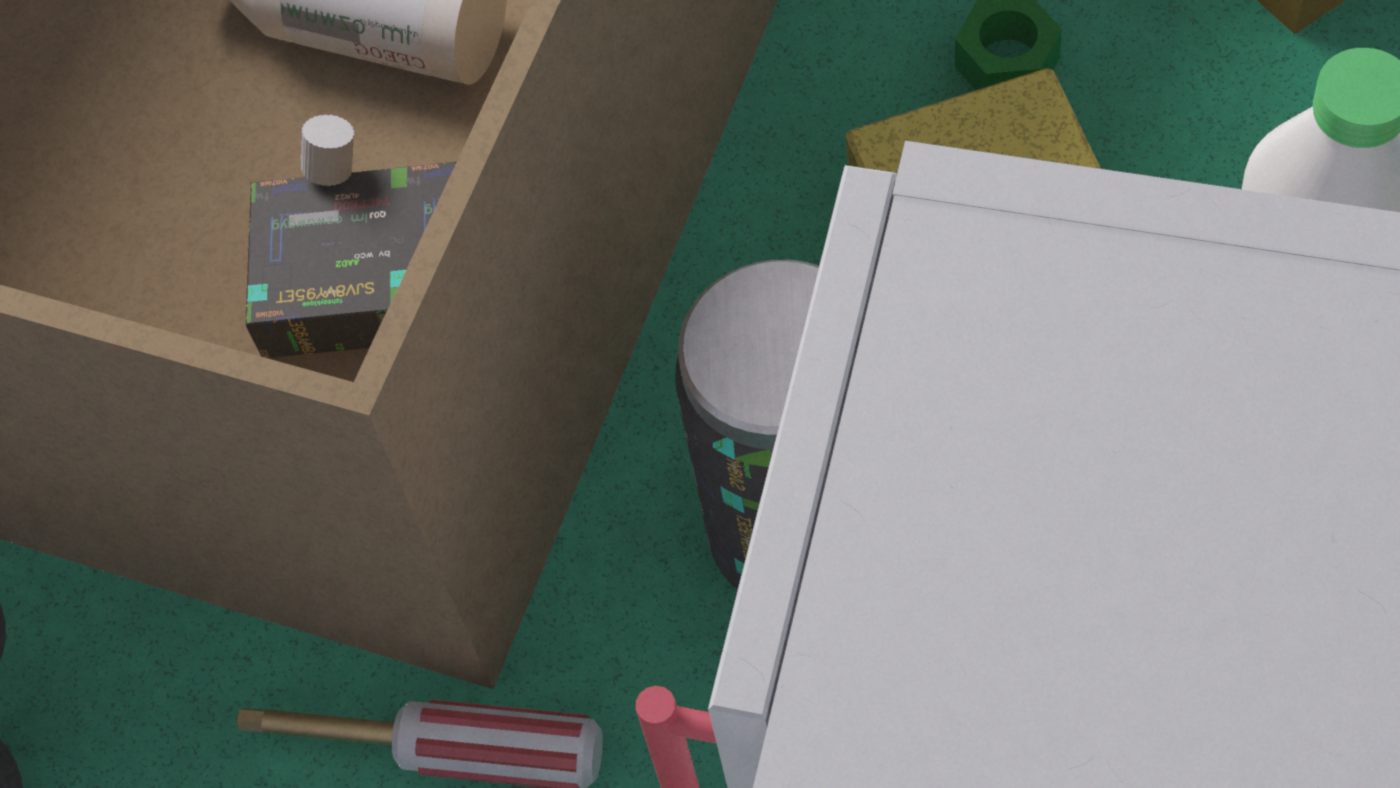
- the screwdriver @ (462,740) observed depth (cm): 87.5
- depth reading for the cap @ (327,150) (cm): 97.2
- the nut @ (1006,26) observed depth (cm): 102.4
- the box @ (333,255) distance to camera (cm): 97.4
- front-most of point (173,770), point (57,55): point (173,770)
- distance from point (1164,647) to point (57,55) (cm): 67.0
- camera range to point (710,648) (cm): 91.1
